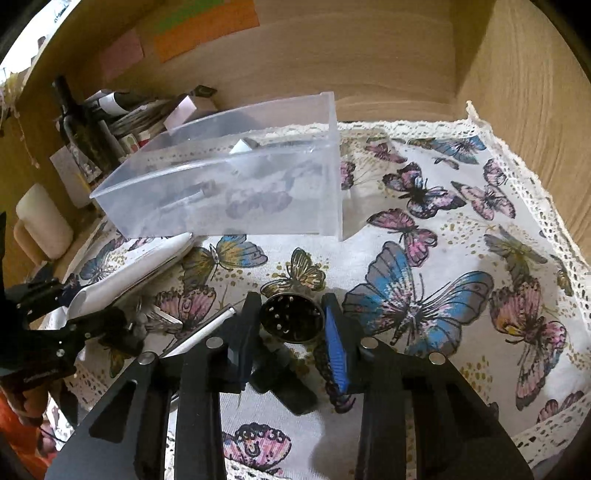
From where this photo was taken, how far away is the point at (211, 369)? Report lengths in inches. 2.6 inches
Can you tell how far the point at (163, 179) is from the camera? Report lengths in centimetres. 15.2 centimetres
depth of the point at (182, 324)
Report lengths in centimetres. 14.3 centimetres
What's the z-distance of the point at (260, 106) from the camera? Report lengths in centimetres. 24.0 centimetres
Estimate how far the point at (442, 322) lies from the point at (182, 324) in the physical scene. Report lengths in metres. 0.163 metres
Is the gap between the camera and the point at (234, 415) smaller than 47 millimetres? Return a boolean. False
